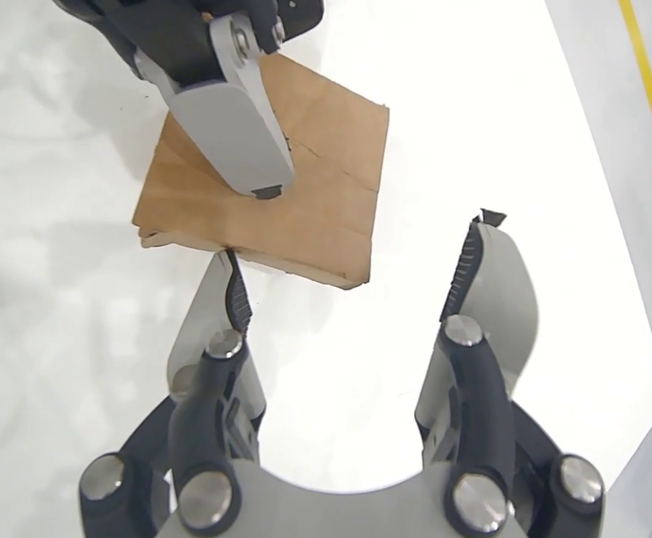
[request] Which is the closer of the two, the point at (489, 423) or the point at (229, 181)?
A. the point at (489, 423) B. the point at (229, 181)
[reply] A. the point at (489, 423)
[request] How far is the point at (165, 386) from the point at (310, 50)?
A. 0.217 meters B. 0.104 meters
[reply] A. 0.217 meters
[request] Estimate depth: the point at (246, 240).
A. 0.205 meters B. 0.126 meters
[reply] B. 0.126 meters
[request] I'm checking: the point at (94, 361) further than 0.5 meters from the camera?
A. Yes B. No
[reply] B. No
